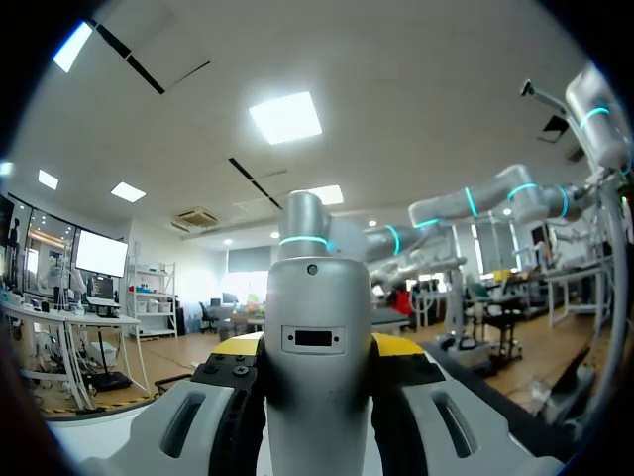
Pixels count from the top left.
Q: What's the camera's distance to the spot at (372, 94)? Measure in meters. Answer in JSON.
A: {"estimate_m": 1.562}
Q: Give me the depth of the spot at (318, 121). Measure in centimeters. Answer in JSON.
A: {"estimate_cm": 183.7}
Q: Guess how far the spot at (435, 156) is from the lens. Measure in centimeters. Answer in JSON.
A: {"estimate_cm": 243.6}
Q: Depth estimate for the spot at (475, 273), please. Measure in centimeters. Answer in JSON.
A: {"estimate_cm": 411.9}
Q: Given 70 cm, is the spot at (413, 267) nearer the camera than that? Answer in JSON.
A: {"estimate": false}
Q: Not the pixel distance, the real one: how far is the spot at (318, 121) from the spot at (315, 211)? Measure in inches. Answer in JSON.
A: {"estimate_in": 72.1}
